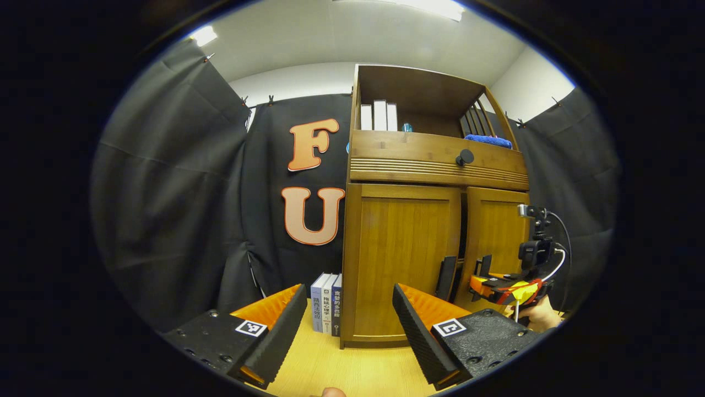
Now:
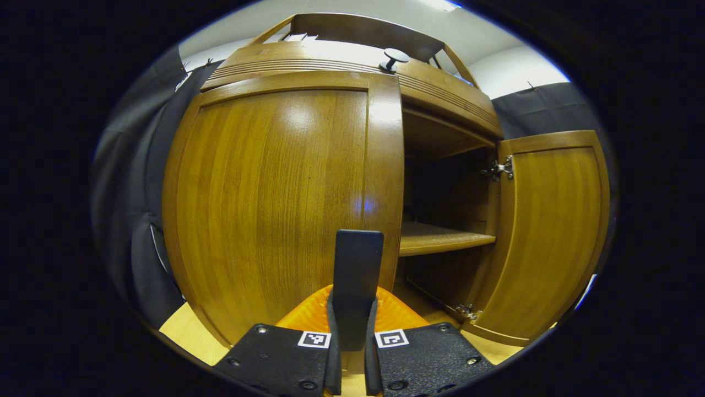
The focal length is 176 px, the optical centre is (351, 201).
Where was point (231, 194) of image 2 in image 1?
[399, 246]
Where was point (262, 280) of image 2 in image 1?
[409, 282]
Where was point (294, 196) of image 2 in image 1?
[428, 246]
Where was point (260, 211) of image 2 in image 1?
[413, 252]
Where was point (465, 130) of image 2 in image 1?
[500, 194]
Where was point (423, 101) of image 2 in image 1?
[481, 185]
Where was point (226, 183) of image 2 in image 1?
[397, 242]
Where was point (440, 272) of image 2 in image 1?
hidden
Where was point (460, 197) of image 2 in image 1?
hidden
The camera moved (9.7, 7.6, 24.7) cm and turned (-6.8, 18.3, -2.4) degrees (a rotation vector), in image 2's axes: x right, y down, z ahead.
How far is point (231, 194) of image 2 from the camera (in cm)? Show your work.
Match in image 1: (399, 246)
Lens distortion: too large to triangulate
Depth ≈ 14.1 cm
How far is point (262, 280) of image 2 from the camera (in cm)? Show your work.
Match in image 1: (409, 282)
Lens distortion: too large to triangulate
Depth ≈ 15.0 cm
